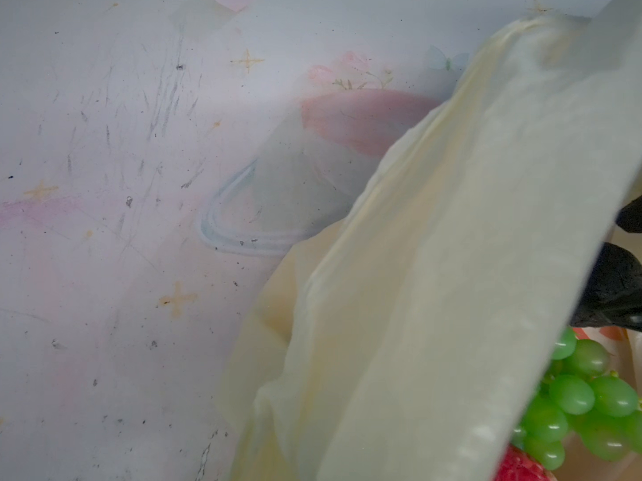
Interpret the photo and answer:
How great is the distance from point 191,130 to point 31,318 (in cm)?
16.3

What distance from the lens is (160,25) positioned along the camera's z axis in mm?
304

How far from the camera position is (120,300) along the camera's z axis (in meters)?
0.201

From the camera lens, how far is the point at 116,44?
0.292m

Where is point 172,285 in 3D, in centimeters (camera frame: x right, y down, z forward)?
(-10.0, 2.9, 20.6)

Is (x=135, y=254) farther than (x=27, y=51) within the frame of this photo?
No

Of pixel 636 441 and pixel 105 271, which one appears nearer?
pixel 636 441

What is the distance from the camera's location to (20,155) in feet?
0.796

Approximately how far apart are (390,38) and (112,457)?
384 mm

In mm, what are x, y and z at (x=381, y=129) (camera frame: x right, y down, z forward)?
(53, -90, 263)

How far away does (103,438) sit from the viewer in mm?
171

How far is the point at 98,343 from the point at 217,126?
17.2cm

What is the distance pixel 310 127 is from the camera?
0.261 m

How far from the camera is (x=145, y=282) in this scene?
20.6 cm

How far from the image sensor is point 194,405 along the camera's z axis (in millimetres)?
178

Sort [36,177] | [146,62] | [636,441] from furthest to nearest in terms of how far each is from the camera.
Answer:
[146,62] > [36,177] > [636,441]

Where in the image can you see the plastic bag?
(447, 279)

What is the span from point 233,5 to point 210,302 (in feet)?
0.938
